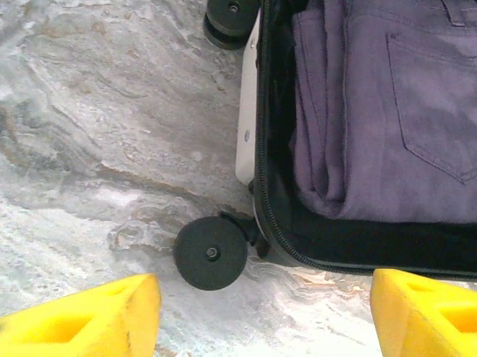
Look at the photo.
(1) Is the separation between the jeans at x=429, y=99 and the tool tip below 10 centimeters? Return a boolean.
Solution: False
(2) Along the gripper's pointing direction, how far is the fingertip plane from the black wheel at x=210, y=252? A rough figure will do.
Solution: ~15 centimeters
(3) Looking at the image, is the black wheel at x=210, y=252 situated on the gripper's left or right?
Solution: Left
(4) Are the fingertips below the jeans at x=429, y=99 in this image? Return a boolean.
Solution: True
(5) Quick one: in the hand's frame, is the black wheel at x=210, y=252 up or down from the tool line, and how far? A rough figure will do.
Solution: Down: 11 centimeters
